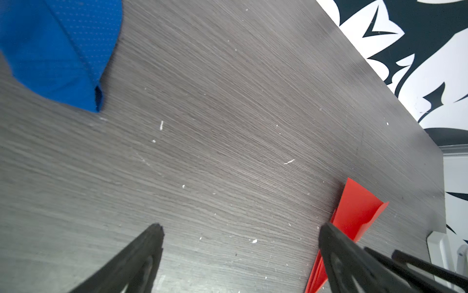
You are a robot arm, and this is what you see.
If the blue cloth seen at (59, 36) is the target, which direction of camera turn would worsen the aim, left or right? right
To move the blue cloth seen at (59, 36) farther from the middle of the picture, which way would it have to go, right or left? left
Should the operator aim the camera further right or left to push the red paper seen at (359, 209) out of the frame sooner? left
